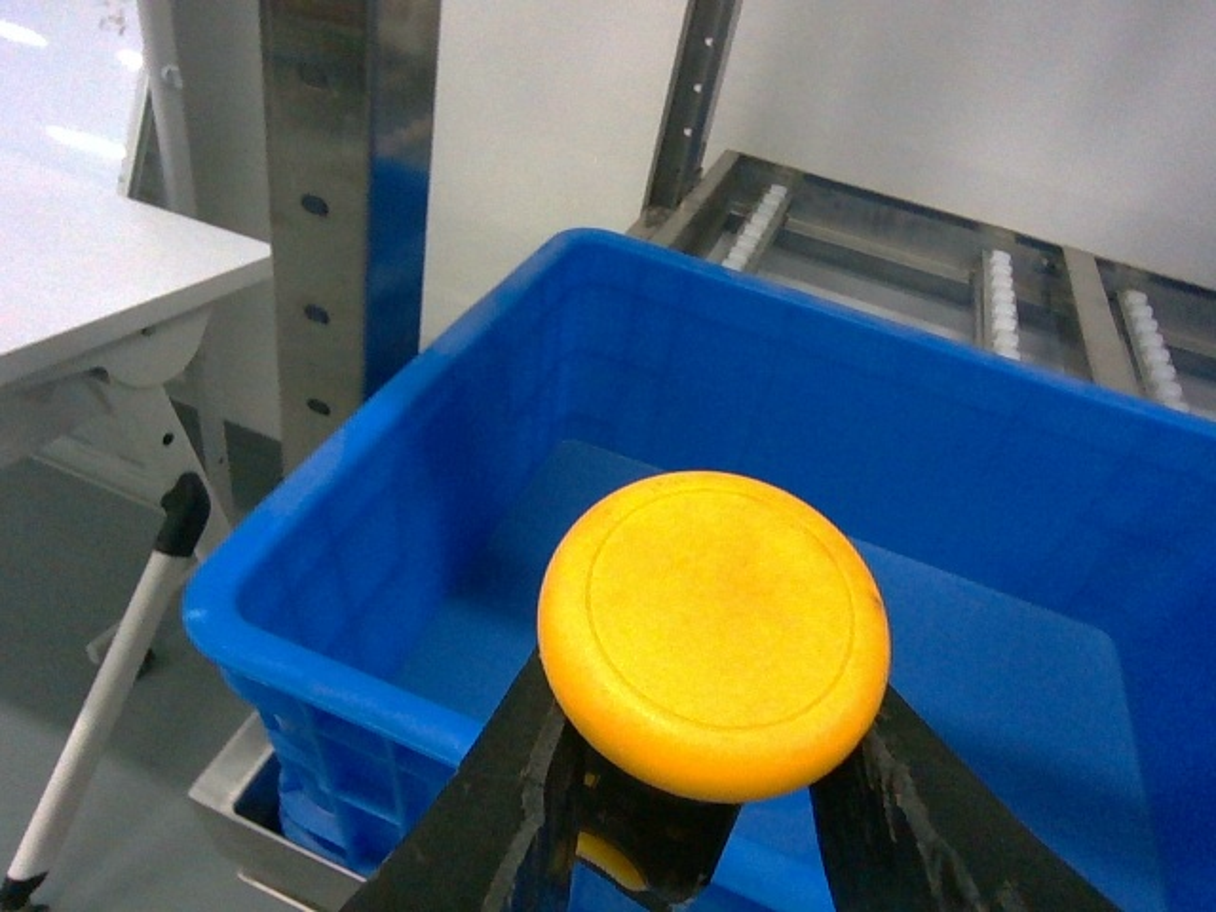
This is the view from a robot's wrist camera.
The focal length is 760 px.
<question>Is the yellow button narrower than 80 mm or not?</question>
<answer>yes</answer>
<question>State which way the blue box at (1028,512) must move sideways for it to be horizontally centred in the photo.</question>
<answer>left</answer>
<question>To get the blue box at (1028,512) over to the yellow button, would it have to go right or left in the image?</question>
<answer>left</answer>
